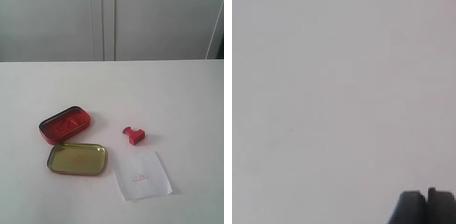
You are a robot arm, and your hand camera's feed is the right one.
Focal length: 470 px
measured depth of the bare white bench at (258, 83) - 33.5 centimeters
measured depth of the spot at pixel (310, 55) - 33.6 centimeters
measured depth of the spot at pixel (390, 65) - 33.2 centimeters
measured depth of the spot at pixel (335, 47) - 33.6 centimeters
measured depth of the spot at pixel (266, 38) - 34.0 centimeters
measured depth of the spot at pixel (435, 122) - 32.2 centimeters
